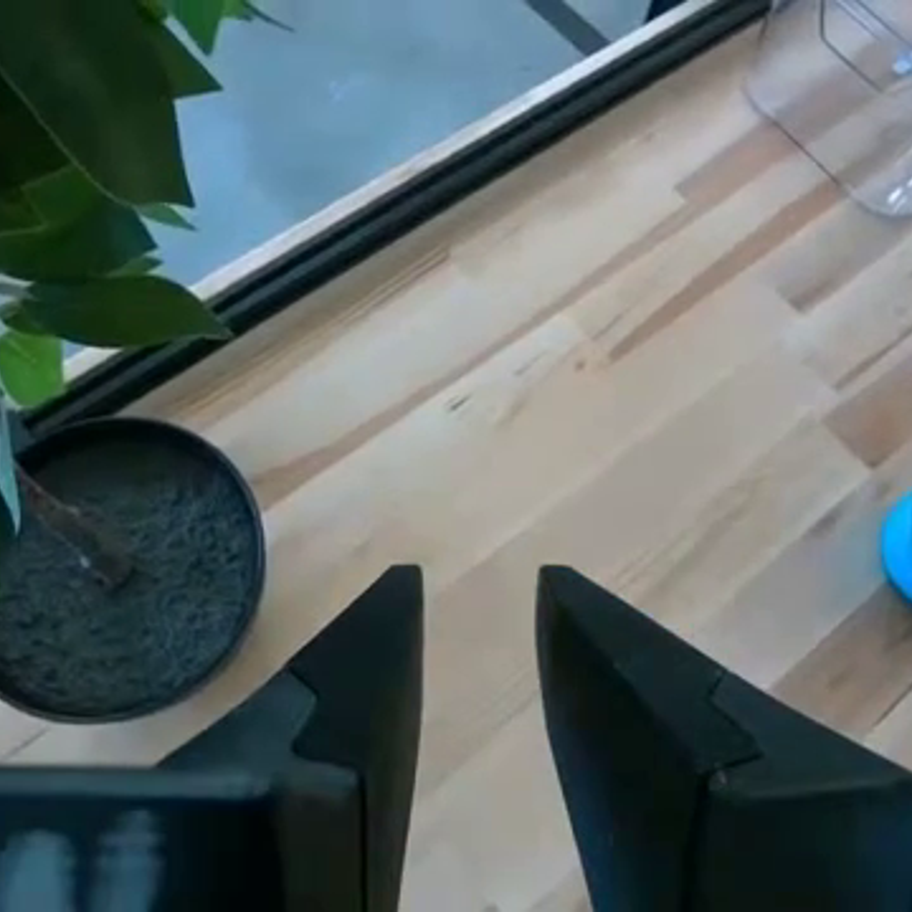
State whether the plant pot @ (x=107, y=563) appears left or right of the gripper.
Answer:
Left
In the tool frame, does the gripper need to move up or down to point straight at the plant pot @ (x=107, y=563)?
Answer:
Down
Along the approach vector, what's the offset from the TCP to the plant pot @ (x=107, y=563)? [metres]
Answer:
0.183 m
